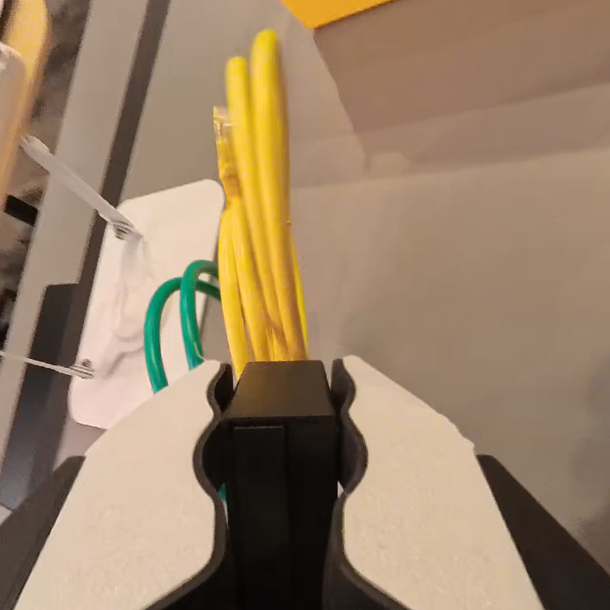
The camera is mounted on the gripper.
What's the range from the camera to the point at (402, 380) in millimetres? 290 millimeters.
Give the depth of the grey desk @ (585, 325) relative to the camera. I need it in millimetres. 247 millimeters.
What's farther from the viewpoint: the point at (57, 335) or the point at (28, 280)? The point at (28, 280).
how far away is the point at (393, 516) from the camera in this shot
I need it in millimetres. 75 millimeters.
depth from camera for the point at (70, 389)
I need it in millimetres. 485 millimeters.
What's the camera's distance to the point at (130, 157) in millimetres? 553 millimeters.
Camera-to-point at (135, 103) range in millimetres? 578 millimeters.
